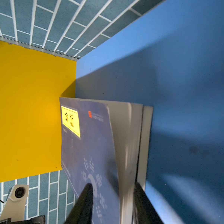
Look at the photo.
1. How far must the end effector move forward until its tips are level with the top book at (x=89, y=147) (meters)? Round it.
0.03
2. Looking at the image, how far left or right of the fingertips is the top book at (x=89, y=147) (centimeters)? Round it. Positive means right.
-2
